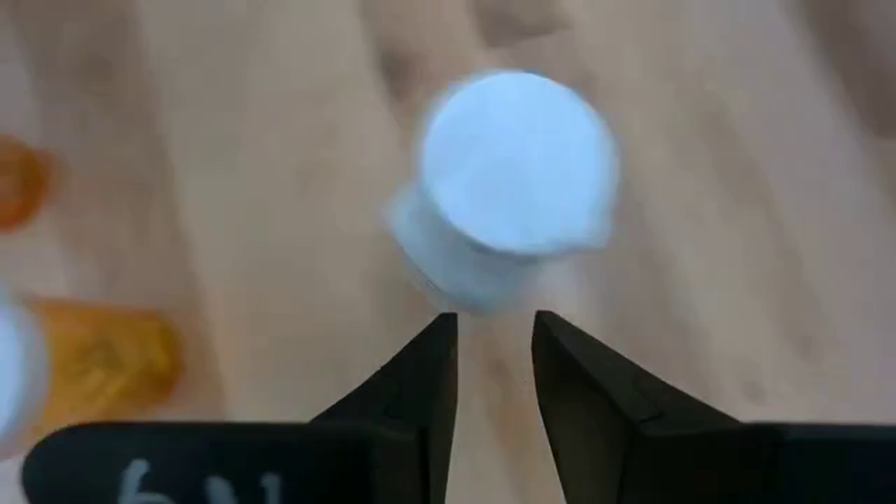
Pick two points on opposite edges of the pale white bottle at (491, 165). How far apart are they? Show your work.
Physical span: about 4.2 cm
Edges: (447, 92), (548, 259)
Span in pixels = sqrt((548 - 447)^2 + (259 - 92)^2) = 195 px
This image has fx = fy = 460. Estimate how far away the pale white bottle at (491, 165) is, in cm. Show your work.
Depth = focal length * physical span / span in pixels = 460 * 4.2 / 195 = 9.9 cm
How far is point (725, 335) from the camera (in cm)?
17.1
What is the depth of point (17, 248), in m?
0.173
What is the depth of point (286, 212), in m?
0.176
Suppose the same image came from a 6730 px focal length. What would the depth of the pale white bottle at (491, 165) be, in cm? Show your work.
Depth = focal length * physical span / span in pixels = 6730 * 4.2 / 195 = 145.0 cm
